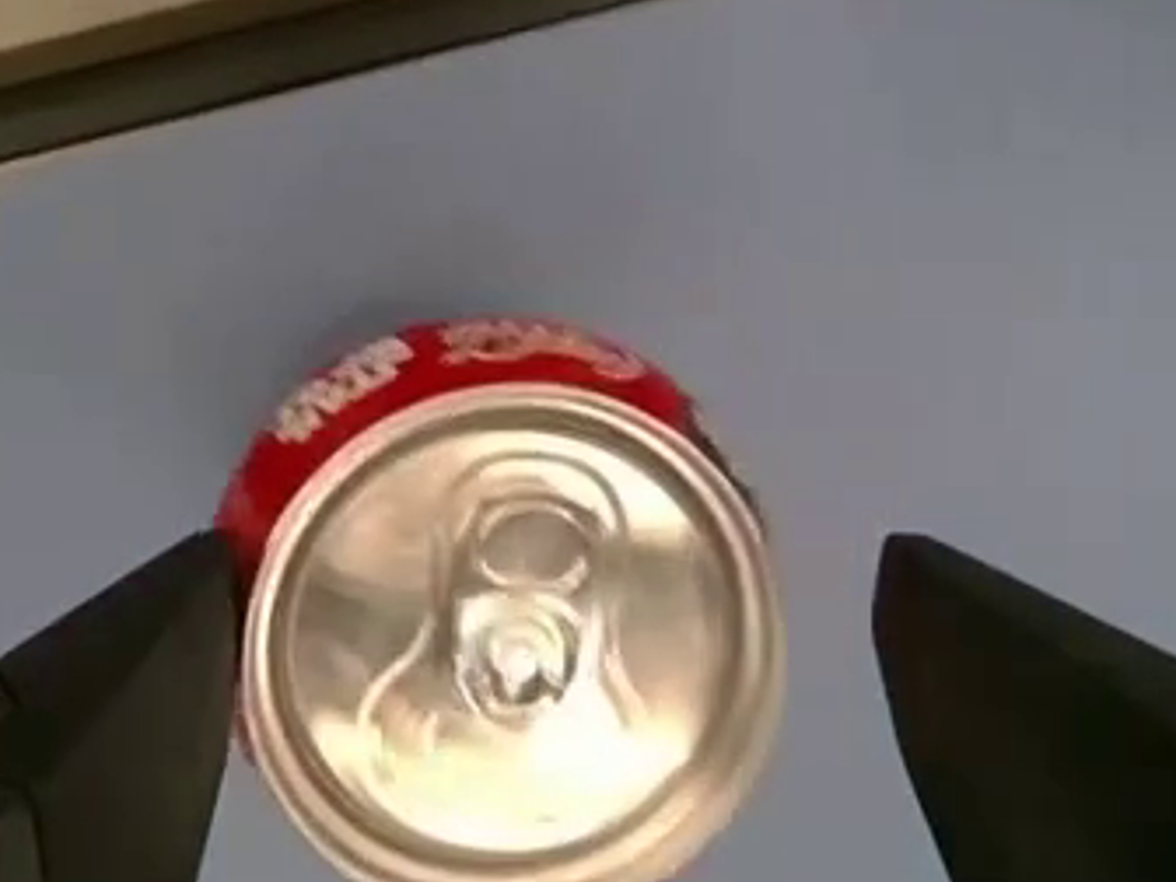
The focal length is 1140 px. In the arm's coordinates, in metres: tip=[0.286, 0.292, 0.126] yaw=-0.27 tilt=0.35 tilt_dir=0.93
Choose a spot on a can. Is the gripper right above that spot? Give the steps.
Can: pixel (495, 526)
Where the gripper would land: (576, 586)
Gap right in the picture ≈ -0.009 m
Gap up in the picture ≈ 0.006 m
Picture right, in the arm's axes = (cos(yaw), sin(yaw)) = (cos(-0.27), sin(-0.27)) = (0.964, -0.267)
Picture up, in the arm's axes = (-sin(yaw), cos(yaw)) = (0.267, 0.964)
Move = gap right × picture right + gap up × picture up = -0.009 × (0.964, -0.267) + 0.006 × (0.267, 0.964) = (-0.007, 0.008) m
Target = tip + move = (0.286, 0.292) + (-0.007, 0.008) = (0.279, 0.300) m
Length of the move = √((-0.007)² + 0.008²) = 0.011 m
Lined up (within 0.02 m)? 0.011 < 0.02, so yes
